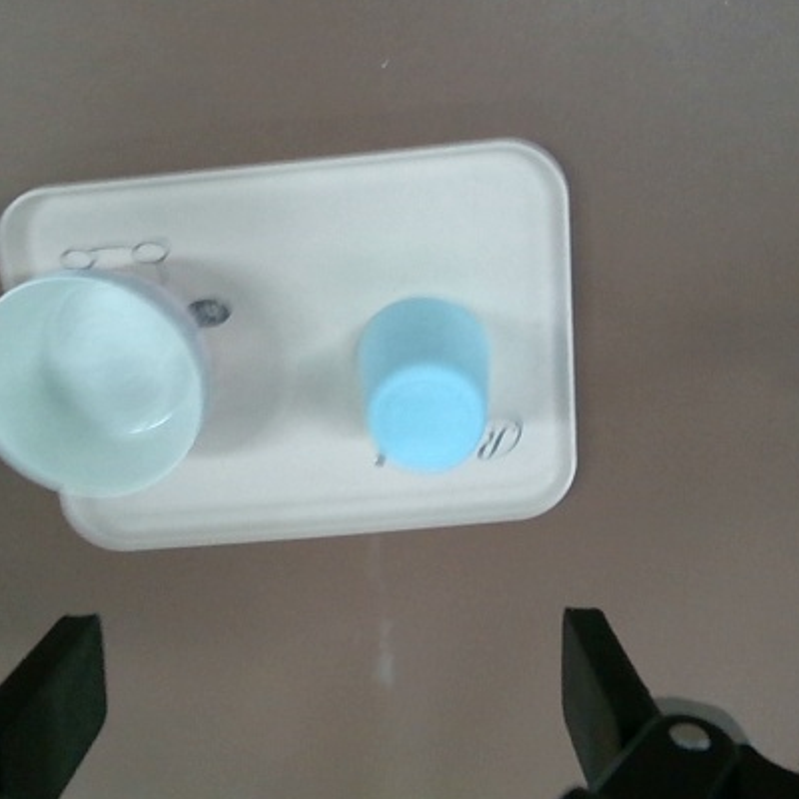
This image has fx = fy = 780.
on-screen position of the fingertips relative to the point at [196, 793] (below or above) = Above
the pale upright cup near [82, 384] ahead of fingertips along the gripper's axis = 26.8 cm
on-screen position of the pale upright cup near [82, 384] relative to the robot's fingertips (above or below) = Above
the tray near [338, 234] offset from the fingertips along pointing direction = 26.3 cm
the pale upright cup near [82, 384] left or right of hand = Left
